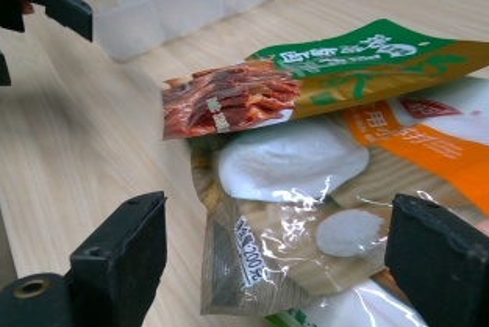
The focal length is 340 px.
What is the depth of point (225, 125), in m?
0.20
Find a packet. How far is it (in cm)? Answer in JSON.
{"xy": [300, 180], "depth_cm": 16.3}
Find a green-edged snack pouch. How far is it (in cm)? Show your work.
Position in the image: (302, 80)
Opposite edges: (165, 113), (458, 40)
Size in pixels = sqrt((458 - 165)**2 + (113 - 40)**2) = 302 px
True size ~ 22.5 cm
Depth = focal length * true size / size in pixels = 340 * 22.5 / 302 = 25.3 cm
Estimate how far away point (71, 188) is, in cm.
24.2
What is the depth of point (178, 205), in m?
0.22
